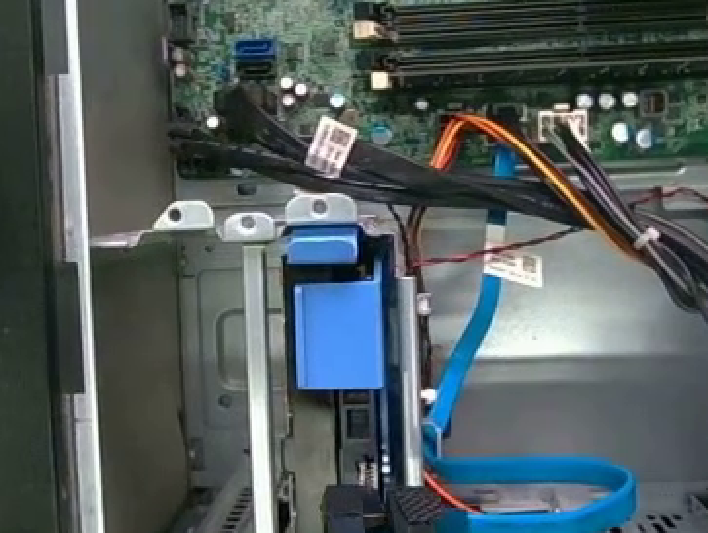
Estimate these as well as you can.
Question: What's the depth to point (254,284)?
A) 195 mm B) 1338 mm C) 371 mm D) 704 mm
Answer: A)

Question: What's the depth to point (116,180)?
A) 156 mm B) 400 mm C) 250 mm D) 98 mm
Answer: C)

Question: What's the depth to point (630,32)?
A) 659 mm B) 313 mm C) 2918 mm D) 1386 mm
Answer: B)

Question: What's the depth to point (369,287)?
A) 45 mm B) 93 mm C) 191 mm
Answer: C)

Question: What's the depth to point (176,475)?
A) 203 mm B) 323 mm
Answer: B)

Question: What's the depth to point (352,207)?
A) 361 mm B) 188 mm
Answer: B)

